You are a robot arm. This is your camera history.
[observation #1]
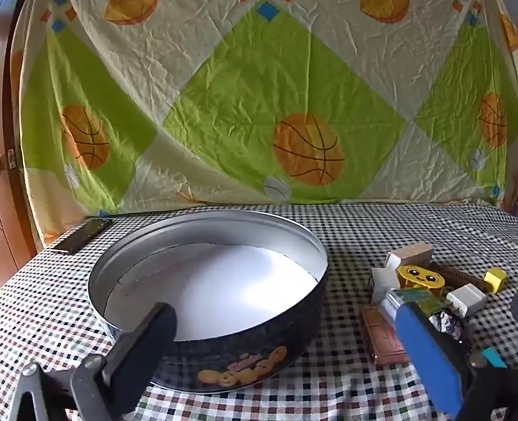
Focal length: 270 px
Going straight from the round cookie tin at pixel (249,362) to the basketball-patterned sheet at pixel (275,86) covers 48 centimeters.
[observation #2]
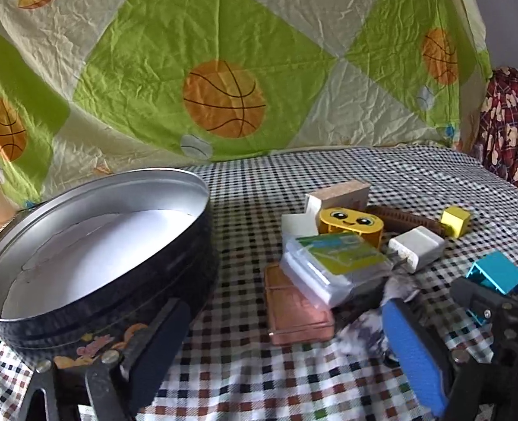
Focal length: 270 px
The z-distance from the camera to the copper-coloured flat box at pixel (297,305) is 17 centimeters.
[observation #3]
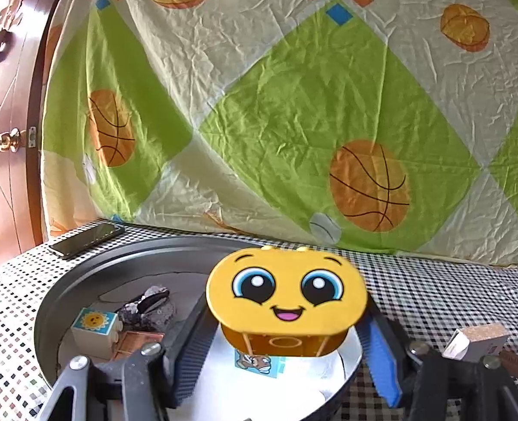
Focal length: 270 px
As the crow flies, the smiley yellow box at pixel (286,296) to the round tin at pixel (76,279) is 23 centimeters.
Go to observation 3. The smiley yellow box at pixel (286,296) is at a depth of 9 centimeters.
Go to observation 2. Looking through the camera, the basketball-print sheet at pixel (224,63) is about 43 centimeters away.
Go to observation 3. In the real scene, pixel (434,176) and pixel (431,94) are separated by 15 centimeters, point to point.
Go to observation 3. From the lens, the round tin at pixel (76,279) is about 21 centimeters away.
